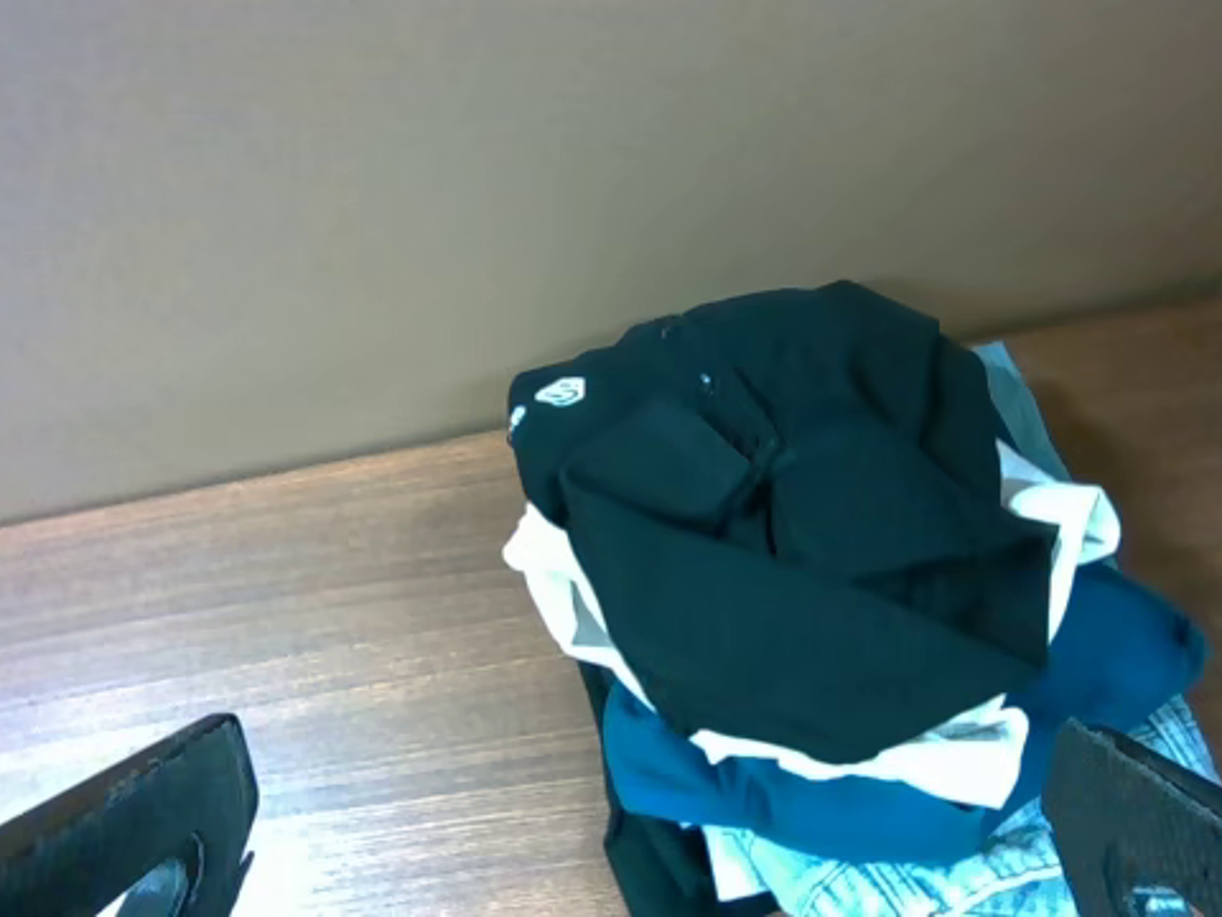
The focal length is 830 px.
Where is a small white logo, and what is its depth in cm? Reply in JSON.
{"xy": [563, 393], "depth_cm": 37.1}
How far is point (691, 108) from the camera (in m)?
0.381
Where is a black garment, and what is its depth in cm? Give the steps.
Pixel: (762, 472)
Edge pixels: (702, 308), (889, 746)
Size in the image = √((889 - 702)² + (746 - 308)²) = 476 px
True size ≈ 20.5 cm
Depth = focal length · true size / size in the image = 830 · 20.5 / 476 = 35.7 cm
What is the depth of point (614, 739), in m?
0.375
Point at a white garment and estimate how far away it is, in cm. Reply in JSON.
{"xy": [955, 762], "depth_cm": 29.7}
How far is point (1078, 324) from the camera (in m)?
0.561
